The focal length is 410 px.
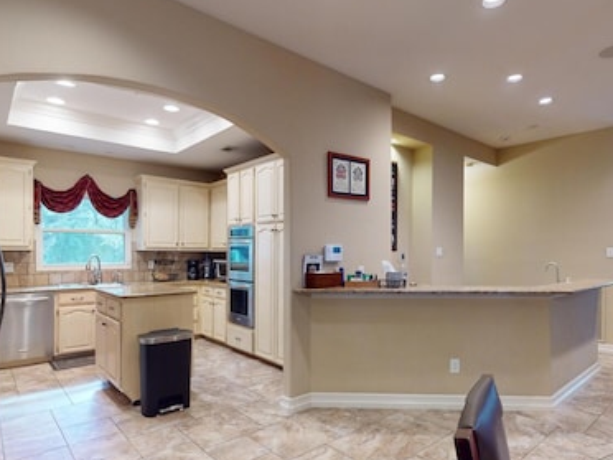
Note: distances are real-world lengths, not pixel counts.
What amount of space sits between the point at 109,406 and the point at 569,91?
17.1 feet

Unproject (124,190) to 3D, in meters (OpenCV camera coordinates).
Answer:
(-2.57, -0.54, 5.99)

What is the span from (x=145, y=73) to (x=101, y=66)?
0.82ft

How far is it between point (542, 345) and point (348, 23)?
288 centimetres

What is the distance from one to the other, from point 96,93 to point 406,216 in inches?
146

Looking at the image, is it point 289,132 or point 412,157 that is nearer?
point 289,132

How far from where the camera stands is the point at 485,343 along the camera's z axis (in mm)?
3229

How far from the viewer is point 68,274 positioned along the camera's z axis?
18.3 ft

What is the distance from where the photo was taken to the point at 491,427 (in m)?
0.87

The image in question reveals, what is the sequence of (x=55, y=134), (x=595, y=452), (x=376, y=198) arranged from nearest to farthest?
(x=595, y=452) < (x=376, y=198) < (x=55, y=134)

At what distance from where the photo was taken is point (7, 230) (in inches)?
193

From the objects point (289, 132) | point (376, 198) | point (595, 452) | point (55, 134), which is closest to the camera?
point (595, 452)

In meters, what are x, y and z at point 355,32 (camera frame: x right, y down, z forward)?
(0.37, -1.44, 3.07)

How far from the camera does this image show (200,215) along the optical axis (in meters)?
6.42

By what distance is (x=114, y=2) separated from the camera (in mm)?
2521

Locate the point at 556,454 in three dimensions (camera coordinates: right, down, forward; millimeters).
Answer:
(1593, 1427, 2449)

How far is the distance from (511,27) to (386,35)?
887 millimetres

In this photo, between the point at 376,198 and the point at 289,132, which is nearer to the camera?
the point at 289,132

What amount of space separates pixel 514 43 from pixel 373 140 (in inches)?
54.0

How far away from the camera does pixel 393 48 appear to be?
329 cm

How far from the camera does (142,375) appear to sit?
323 centimetres

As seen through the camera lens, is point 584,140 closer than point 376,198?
No

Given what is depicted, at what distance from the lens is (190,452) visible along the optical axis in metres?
2.60
